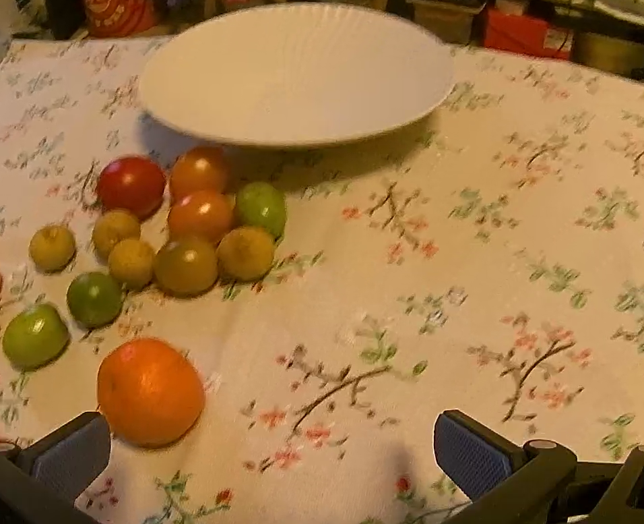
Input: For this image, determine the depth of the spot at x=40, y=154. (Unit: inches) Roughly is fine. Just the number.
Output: 13
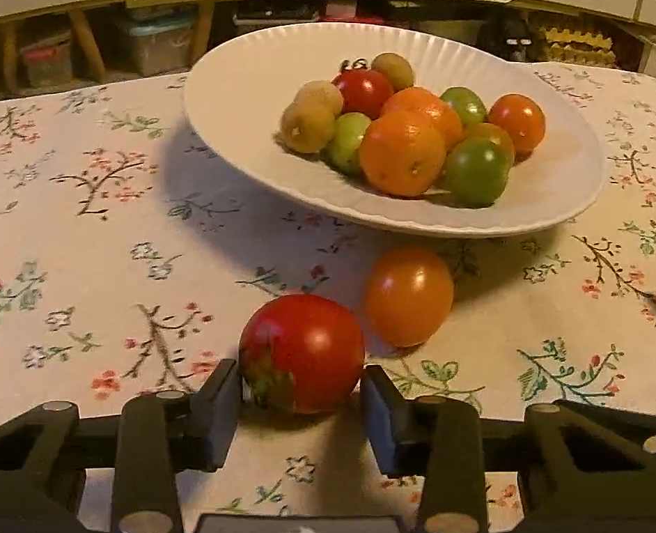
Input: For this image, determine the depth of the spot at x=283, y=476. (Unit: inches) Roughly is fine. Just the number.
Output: 6
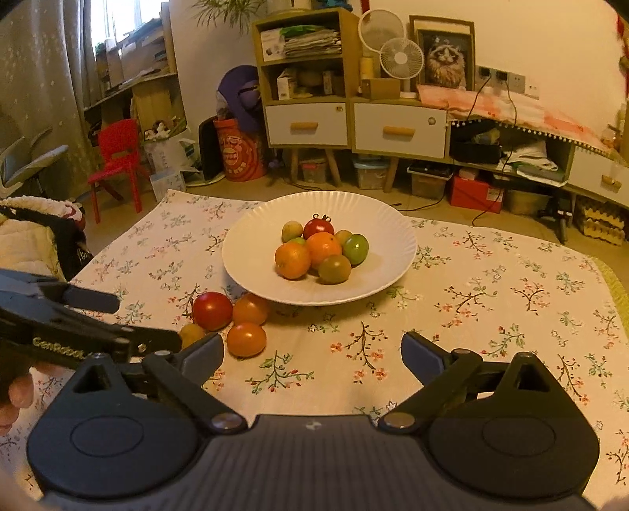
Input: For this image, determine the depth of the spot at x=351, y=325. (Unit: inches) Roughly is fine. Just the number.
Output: 10
